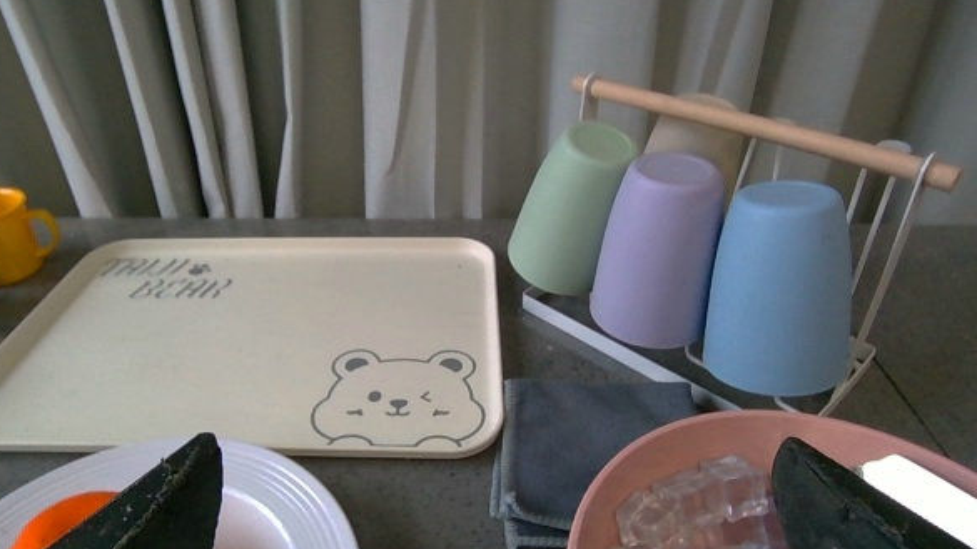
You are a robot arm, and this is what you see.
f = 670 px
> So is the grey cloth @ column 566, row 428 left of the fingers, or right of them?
right
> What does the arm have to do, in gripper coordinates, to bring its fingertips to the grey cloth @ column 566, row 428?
right by 67 mm; down by 200 mm; forward by 242 mm
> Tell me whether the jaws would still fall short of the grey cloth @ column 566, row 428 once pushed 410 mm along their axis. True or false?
false
